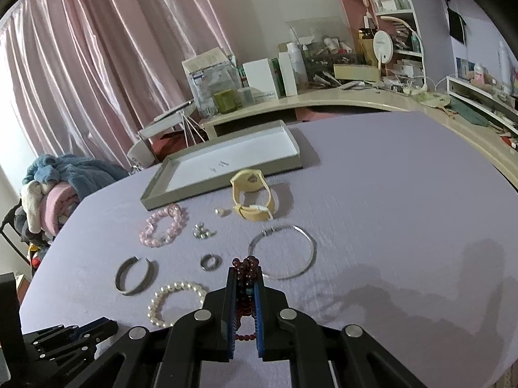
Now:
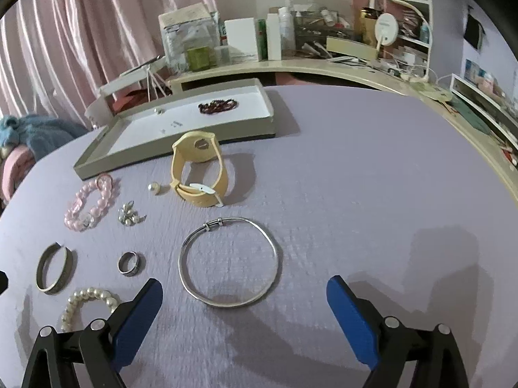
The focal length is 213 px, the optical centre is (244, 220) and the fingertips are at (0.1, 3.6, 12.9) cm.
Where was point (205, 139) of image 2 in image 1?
[254, 175]
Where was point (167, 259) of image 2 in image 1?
[239, 256]
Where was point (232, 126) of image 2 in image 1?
[270, 164]
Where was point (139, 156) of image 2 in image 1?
[200, 190]
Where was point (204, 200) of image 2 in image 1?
[260, 216]
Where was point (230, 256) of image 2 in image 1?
[282, 249]
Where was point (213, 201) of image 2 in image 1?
[266, 216]
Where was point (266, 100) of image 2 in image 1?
[291, 138]
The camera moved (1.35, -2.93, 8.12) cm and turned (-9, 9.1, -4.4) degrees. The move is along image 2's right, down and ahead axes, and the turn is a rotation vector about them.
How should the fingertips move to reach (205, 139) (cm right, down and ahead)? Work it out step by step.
Match in image 1: (254, 175)
Lens distortion: too large to triangulate
Estimated depth ≈ 19.2 cm
Right of the camera ≈ -3.8 cm
Down from the camera ≈ -7.8 cm
From the fingertips = (right, down, depth) - fingertips = (-3.8, -7.8, 19.2) - (0.1, 3.6, 12.9) = (-3.9, -11.4, 6.3) cm
If I closed now, would that point be between the fingertips? no
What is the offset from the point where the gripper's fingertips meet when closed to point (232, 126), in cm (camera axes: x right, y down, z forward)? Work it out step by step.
Match in image 1: (270, 164)
Lens distortion: too large to triangulate
Estimated depth ≈ 21.9 cm
Right of the camera ≈ -1.4 cm
Down from the camera ≈ -10.4 cm
From the fingertips = (right, down, depth) - fingertips = (-1.4, -10.4, 21.9) - (0.1, 3.6, 12.9) = (-1.5, -14.0, 9.0) cm
If I closed now, would that point be between the fingertips? no
